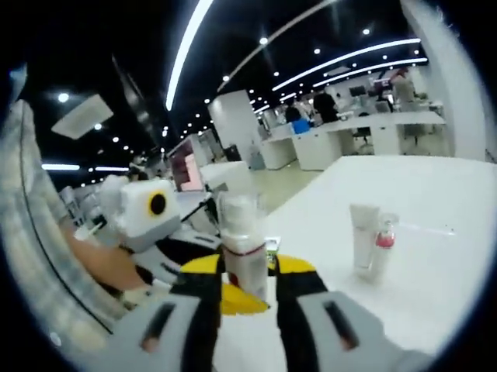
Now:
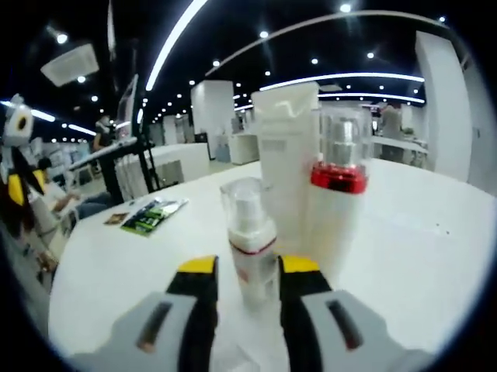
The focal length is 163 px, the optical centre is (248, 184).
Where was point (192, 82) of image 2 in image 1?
[207, 100]
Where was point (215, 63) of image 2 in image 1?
[224, 78]
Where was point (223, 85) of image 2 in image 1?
[237, 95]
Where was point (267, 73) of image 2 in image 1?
[276, 73]
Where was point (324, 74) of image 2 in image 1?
[328, 60]
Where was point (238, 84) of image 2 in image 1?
[251, 91]
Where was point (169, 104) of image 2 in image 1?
[189, 125]
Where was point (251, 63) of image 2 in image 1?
[258, 69]
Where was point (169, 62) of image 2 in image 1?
[179, 88]
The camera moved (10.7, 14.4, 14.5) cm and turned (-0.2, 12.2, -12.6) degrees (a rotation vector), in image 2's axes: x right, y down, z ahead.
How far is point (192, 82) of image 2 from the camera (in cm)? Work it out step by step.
Same point in image 1: (207, 100)
Lens distortion: too large to triangulate
Estimated depth ≈ 402.5 cm
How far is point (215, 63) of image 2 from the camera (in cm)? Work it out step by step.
Same point in image 1: (224, 78)
Lens distortion: too large to triangulate
Estimated depth ≈ 294.9 cm
